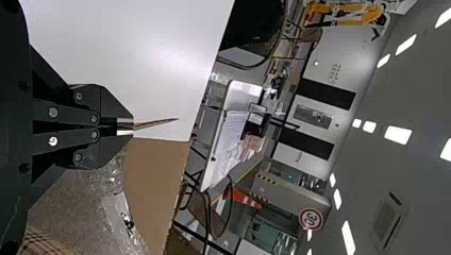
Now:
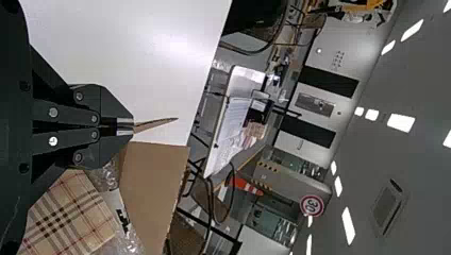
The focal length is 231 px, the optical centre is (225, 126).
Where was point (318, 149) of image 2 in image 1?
[317, 161]
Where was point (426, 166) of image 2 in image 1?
[424, 178]
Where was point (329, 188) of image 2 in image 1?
[328, 201]
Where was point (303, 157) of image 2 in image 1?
[302, 169]
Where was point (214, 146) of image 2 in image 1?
[211, 159]
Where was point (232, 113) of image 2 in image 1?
[229, 125]
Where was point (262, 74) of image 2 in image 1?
[259, 88]
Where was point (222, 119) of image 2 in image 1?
[220, 132]
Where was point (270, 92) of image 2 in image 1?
[267, 106]
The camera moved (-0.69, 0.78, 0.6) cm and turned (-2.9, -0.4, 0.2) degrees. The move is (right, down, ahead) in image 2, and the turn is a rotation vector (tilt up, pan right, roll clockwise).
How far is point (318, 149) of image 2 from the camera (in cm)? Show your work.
Same point in image 1: (317, 161)
Lens distortion: small
With the camera's turn undone = (317, 161) rotated by (2.9, 0.4, -0.2) degrees = (318, 149)
Parallax in x = 318 - 318 = 0 px, too small to triangulate
Depth ~ 946.0 cm
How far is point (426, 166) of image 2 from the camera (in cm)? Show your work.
Same point in image 1: (424, 178)
Lens distortion: small
With the camera's turn undone = (424, 178) rotated by (2.9, 0.4, -0.2) degrees = (425, 165)
Parallax in x = 425 - 426 = -1 px, too small to triangulate
Depth ~ 309.8 cm
